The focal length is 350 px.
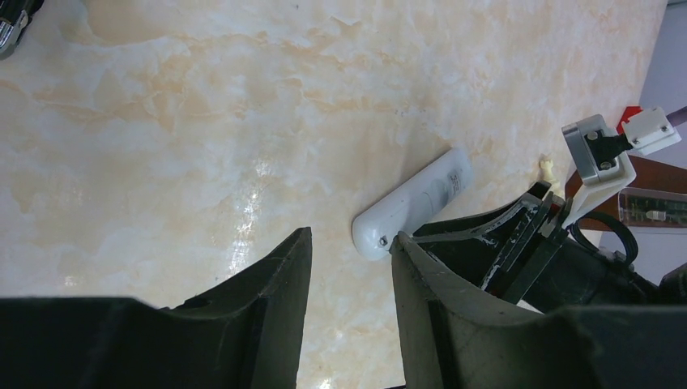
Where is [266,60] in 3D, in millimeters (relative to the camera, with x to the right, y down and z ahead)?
(-54, -89, 231)

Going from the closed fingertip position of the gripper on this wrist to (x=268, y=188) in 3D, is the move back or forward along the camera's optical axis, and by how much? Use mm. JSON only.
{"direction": "forward", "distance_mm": 98}

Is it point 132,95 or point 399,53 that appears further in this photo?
point 399,53

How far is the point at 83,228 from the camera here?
0.188 meters

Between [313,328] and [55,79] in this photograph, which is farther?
[313,328]

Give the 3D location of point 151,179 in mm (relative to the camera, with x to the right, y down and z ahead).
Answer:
(-115, -9, 203)

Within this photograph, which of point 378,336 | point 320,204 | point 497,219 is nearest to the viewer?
point 497,219

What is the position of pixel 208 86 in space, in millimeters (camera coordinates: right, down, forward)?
(-86, -66, 212)

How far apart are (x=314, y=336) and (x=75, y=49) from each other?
25.1 centimetres

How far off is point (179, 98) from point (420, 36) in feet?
0.680

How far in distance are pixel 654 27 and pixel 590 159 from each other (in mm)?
654

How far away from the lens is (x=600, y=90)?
21.27 inches

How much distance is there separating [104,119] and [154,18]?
0.202 ft

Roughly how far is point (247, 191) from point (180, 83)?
0.255ft

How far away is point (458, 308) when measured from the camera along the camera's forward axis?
7.1 centimetres

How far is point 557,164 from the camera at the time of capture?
1.629 feet

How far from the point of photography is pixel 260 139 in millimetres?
238

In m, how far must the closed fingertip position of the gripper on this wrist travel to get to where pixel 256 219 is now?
0.116

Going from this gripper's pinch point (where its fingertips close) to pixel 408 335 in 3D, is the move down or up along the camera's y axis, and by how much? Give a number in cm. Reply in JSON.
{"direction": "down", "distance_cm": 2.1}

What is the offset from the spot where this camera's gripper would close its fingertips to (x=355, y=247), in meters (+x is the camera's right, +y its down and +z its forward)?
(0.005, 0.026, 0.154)

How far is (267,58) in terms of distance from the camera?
0.758 ft

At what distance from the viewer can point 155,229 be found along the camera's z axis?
20.9cm

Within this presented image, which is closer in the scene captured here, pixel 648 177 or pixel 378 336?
pixel 378 336

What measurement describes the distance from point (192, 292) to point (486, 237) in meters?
0.203

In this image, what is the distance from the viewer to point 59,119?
175mm

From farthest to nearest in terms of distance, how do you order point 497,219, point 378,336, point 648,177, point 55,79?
point 648,177 > point 378,336 > point 497,219 > point 55,79

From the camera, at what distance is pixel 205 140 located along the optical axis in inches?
8.54
